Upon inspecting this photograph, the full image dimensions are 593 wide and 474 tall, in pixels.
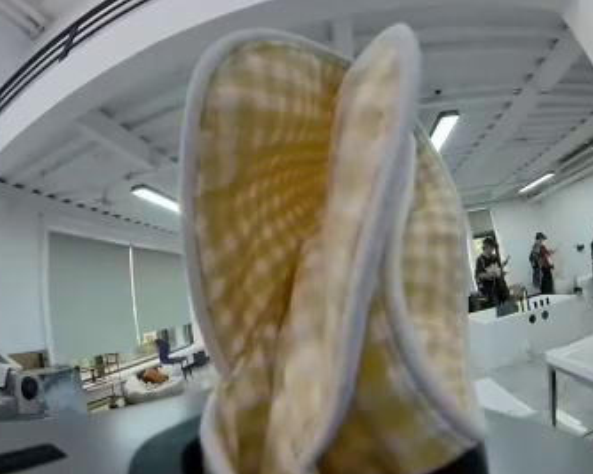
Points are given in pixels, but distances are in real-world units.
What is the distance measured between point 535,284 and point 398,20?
18.649ft

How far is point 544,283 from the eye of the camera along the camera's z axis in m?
4.16

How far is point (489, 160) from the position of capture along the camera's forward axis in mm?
3746

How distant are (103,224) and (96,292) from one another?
3.391 ft

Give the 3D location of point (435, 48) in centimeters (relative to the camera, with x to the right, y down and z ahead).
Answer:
(103.6, -144.7, 164.3)

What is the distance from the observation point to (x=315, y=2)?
106.1cm

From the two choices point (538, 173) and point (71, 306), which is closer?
point (71, 306)

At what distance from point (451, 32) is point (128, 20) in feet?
7.10

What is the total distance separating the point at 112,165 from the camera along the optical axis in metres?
2.56

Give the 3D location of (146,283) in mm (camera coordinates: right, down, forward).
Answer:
(-2768, 836, 4590)

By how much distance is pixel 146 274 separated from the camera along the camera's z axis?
460.5 cm

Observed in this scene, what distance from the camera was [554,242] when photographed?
13.609 feet

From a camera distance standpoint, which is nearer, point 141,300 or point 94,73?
point 94,73

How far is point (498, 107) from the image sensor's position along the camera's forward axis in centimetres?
237.3

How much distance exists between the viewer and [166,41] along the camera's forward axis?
3.763 feet

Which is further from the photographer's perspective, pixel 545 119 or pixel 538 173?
pixel 538 173

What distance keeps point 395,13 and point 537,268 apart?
5.61 meters
